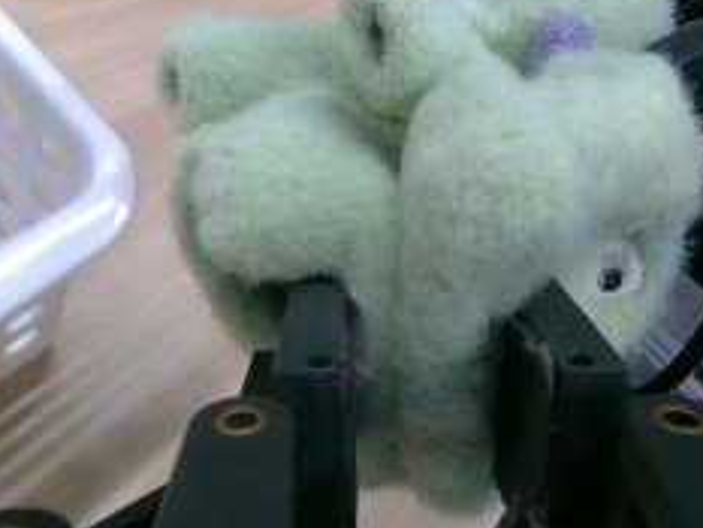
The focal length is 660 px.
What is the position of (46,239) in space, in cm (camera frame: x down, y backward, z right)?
(-0.4, -10.7, -4.9)

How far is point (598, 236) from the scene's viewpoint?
0.299 feet

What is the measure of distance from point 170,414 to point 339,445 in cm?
12.4

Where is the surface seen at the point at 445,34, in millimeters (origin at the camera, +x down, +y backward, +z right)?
(-33, -93, 13)

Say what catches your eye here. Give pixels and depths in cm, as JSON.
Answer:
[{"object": "socks", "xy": [438, 164], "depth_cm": 7.9}]

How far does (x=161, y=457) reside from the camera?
0.179 meters

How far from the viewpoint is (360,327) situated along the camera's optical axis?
3.40 inches

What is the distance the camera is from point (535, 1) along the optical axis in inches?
4.48

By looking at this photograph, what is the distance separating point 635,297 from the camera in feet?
0.334

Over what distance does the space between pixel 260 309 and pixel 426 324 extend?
0.029 m

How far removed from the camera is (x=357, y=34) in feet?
0.319

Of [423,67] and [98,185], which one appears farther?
[98,185]

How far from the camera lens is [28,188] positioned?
0.473 ft

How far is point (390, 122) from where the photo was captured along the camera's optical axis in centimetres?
9.8

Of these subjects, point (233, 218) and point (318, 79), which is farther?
point (318, 79)

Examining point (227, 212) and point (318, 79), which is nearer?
point (227, 212)

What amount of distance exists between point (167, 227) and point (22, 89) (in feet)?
0.303
